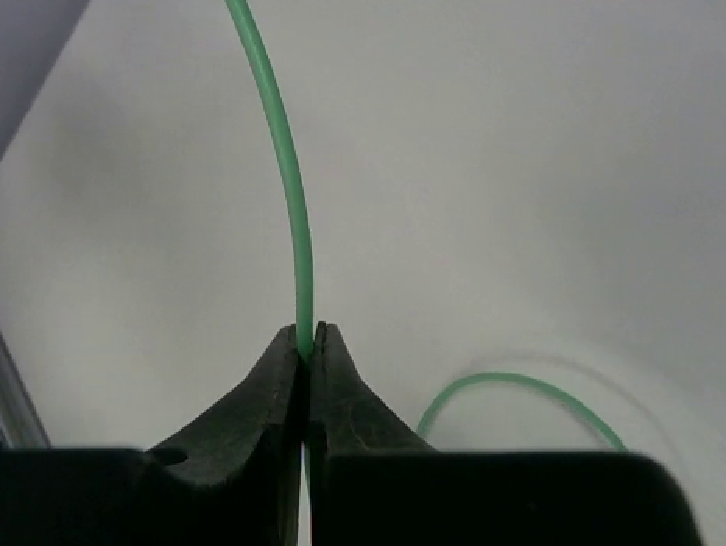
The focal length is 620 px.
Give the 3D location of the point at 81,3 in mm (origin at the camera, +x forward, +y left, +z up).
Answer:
(594, 282, 269)

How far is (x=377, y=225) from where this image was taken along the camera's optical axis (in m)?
0.32

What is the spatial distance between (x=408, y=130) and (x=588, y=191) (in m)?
0.10

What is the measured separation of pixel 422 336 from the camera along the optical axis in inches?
11.53

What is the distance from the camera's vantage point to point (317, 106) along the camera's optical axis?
36.0cm

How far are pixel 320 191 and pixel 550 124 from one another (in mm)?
129

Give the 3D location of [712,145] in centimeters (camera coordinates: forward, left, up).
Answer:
(24.2, -13.5, 4.9)

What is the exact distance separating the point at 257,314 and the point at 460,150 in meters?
0.14

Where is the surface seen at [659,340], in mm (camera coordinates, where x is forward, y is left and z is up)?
(239, -112, -26)

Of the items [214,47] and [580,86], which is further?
[214,47]

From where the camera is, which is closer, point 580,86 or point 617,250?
point 617,250

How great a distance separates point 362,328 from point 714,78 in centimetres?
18.6

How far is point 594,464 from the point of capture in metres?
0.03

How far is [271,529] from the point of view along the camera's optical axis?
2.14 inches

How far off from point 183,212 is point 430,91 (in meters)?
0.19

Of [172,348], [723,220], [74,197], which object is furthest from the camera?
[74,197]

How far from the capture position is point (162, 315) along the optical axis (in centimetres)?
39.8

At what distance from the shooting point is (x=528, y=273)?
0.27 meters

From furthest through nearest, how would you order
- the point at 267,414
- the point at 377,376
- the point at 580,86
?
the point at 377,376
the point at 580,86
the point at 267,414

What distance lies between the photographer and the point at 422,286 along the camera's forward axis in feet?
0.98

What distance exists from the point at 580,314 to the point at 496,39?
141 millimetres

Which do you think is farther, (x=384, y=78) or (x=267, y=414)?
(x=384, y=78)

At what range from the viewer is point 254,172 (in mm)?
377
